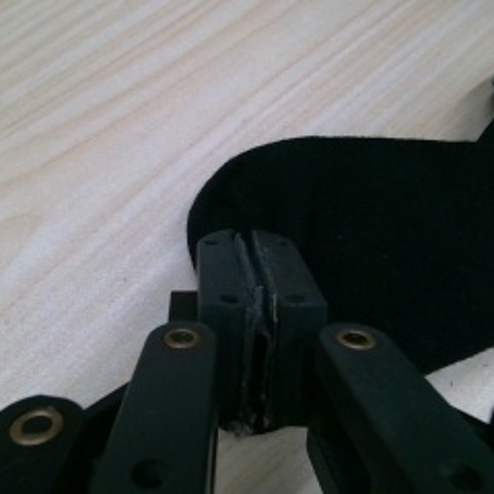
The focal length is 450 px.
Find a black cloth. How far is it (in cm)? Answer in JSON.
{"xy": [466, 239], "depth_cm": 9.9}
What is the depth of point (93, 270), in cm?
12.3
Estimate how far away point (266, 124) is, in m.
0.139
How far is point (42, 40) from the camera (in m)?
0.158
